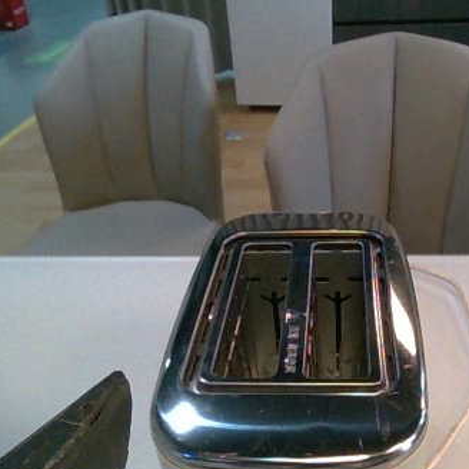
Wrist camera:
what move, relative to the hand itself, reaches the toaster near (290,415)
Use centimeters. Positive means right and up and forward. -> -2.2, -14.0, +13.7
